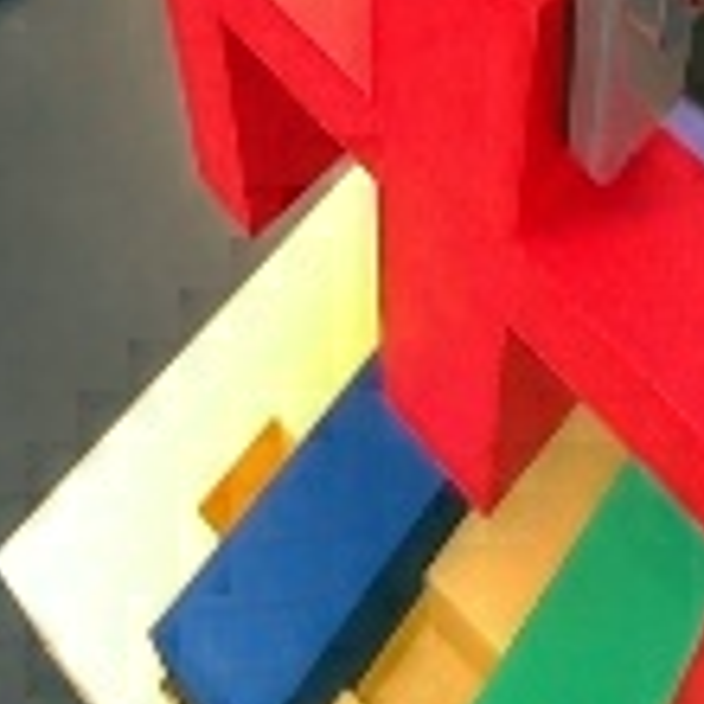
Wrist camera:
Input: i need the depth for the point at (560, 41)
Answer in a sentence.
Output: The z-distance from the camera to the point at (560, 41) is 12.8 centimetres.
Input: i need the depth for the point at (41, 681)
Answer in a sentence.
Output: The z-distance from the camera to the point at (41, 681) is 35.0 centimetres.
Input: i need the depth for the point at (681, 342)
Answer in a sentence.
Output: The z-distance from the camera to the point at (681, 342) is 14.0 centimetres.
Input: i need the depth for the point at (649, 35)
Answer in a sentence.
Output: The z-distance from the camera to the point at (649, 35) is 11.9 centimetres.
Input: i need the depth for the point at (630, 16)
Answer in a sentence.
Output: The z-distance from the camera to the point at (630, 16) is 11.8 centimetres.
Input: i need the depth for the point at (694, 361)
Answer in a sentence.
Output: The z-distance from the camera to the point at (694, 361) is 13.9 centimetres.
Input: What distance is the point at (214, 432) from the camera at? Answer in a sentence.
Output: Looking through the camera, the point at (214, 432) is about 32.1 centimetres away.
